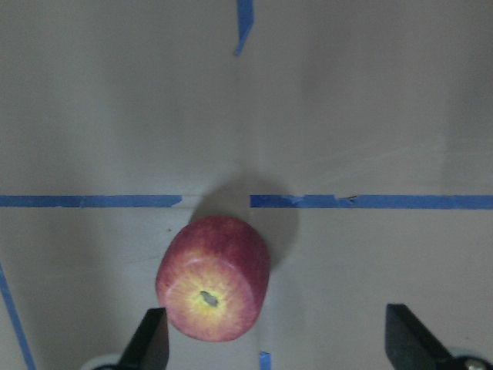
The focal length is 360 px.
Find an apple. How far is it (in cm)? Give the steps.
Position in the image: (214, 267)
Edge pixels: (195, 337), (231, 217)
Size in the image = √((231 − 195)² + (337 − 217)²) = 125 px
Physical size ≈ 8.1 cm
Depth = focal length × physical size ÷ size in the image = 360 × 8.1 ÷ 125 = 23.3 cm
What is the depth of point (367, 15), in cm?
20.2
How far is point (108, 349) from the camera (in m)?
0.328
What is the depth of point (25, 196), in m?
0.284
